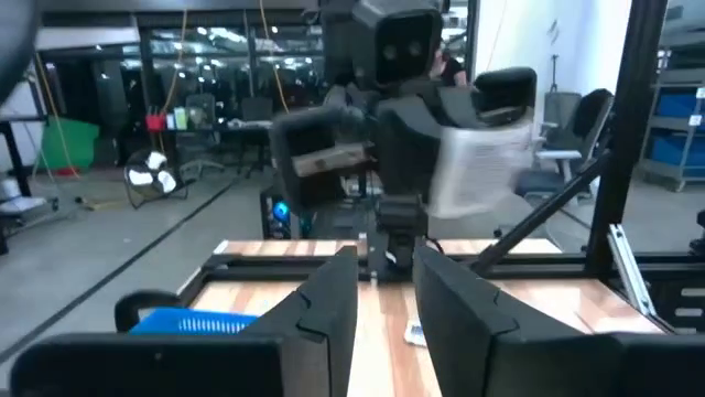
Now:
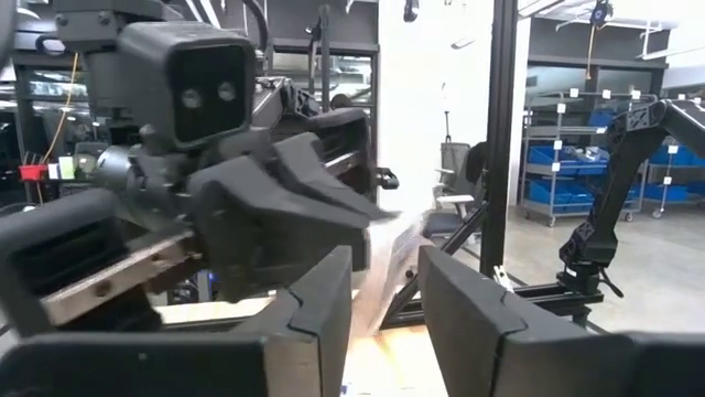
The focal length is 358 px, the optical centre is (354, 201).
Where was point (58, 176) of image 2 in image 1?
[174, 127]
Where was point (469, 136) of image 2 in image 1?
[580, 84]
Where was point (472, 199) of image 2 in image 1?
[579, 155]
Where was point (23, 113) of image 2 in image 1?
[146, 71]
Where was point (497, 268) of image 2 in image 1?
[614, 227]
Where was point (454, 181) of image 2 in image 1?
[556, 135]
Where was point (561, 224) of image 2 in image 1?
[692, 189]
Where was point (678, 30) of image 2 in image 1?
out of view
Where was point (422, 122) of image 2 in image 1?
hidden
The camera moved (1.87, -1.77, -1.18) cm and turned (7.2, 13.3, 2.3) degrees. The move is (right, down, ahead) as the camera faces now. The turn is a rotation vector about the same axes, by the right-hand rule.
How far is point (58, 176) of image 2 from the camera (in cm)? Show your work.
Same point in image 1: (174, 127)
Lens distortion: small
Without the rotation = (174, 127) rotated by (-7.2, -13.3, -2.3) degrees = (56, 175)
Disparity in x = 56 - 58 = -2 px, too small to triangulate
Estimated depth ≈ 354.6 cm
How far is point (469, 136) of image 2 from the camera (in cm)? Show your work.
Same point in image 1: (580, 84)
Lens distortion: small
Without the rotation = (580, 84) rotated by (-7.2, -13.3, -2.3) degrees = (469, 135)
Disparity in y = 135 - 136 = -1 px, too small to triangulate
Estimated depth ≈ 441.6 cm
